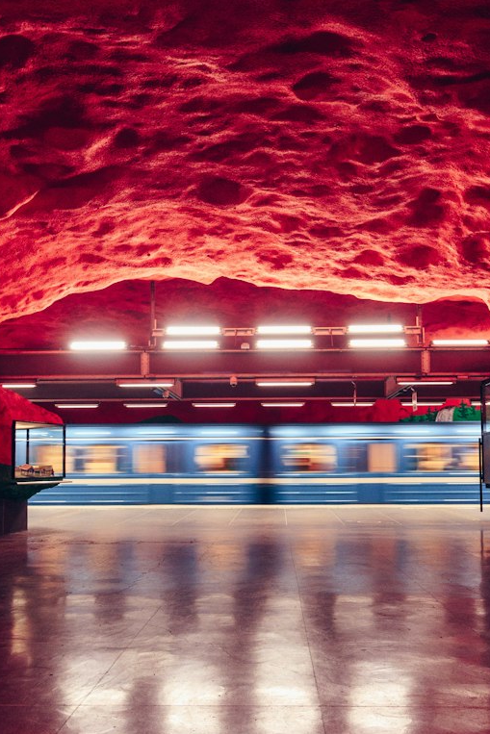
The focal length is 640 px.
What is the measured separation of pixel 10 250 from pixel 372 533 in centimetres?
653

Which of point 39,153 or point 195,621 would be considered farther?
point 39,153

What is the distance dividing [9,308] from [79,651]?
699 cm

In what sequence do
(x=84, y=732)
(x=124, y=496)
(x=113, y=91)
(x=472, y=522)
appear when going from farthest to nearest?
(x=124, y=496) → (x=472, y=522) → (x=113, y=91) → (x=84, y=732)

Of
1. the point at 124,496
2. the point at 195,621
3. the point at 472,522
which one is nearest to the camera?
the point at 195,621

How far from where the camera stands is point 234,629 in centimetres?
381

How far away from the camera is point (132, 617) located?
4215 millimetres

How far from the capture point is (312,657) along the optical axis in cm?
320

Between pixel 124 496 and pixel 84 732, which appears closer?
pixel 84 732

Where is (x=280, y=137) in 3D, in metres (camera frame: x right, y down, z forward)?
(0.32, -1.92, 5.87)

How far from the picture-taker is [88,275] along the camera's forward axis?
29.6 feet

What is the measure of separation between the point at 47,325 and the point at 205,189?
825cm

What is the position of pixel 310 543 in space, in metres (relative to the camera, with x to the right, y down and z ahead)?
(0.91, 2.48, 8.64)

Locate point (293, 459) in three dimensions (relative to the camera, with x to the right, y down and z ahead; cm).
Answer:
(126, 249, 1648)

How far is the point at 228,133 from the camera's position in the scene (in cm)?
578

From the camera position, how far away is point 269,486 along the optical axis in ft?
53.4

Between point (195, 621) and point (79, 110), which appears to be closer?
point (195, 621)

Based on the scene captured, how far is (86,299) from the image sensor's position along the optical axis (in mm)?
12642

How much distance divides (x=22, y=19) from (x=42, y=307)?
19.4ft

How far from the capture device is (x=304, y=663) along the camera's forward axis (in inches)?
122

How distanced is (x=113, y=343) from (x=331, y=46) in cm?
902

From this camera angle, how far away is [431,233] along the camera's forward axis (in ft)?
25.7

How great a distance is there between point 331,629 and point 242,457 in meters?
12.8
